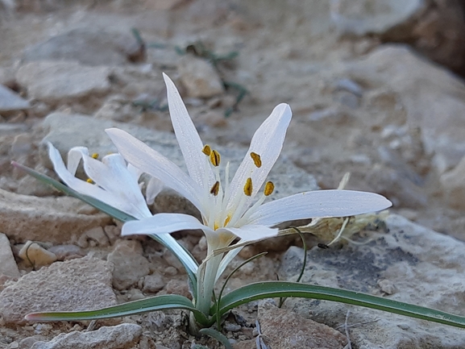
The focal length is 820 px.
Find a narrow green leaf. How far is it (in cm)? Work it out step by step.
Pixel: (118, 216)
Edges: (11, 161), (197, 266)
Span in pixels = sqrt((197 - 11)^2 + (266 - 161)^2) = 214 px
True span ≈ 4.0 cm
Depth = focal length * true span / span in pixels = 820 * 4.0 / 214 = 15.3 cm
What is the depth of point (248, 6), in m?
0.354
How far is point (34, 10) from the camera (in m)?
0.329
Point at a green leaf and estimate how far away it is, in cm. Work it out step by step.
Pixel: (123, 310)
Edges: (25, 317), (193, 304)
Span in pixels = sqrt((193 - 25)^2 + (317 - 304)^2) = 169 px
True span ≈ 2.7 cm
Depth = focal length * true span / span in pixels = 820 * 2.7 / 169 = 13.1 cm
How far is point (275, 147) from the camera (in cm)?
14.1
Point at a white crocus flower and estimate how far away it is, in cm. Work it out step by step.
Pixel: (232, 195)
Edges: (121, 154), (389, 205)
Span in pixels = sqrt((389 - 121)^2 + (205 - 154)^2) = 273 px
True span ≈ 4.5 cm
Depth = focal length * true span / span in pixels = 820 * 4.5 / 273 = 13.5 cm
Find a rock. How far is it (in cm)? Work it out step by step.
Pixel: (85, 47)
Edges: (24, 50), (139, 46)
Span in pixels = sqrt((139 - 24)^2 + (50 - 46)^2) = 115 px
True span ≈ 3.8 cm
Depth = focal length * true span / span in pixels = 820 * 3.8 / 115 = 27.1 cm
